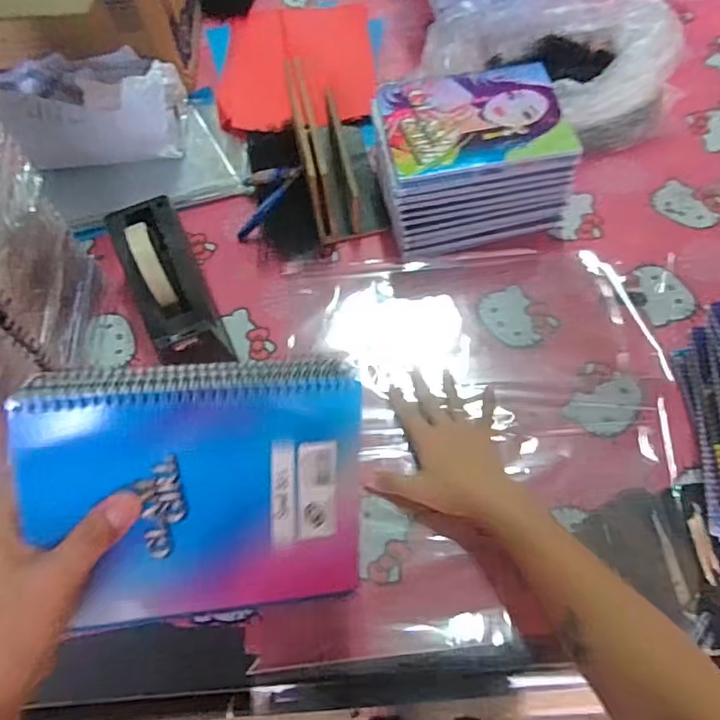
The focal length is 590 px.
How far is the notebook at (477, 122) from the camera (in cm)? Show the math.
Edges: (379, 135), (560, 106)
Real span: about 20.4 cm
Span in the image = sqrt((560 - 379)^2 + (135 - 106)^2) = 183 px
Distance = focal length * real span / span in the image = 590 * 20.4 / 183 = 65.8 cm
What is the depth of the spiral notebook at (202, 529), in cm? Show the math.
Edges: (15, 496), (360, 496)
Real span: about 20.9 cm
Span in the image = 360 - 15 = 345 px
Distance = focal length * real span / span in the image = 590 * 20.9 / 345 = 35.7 cm
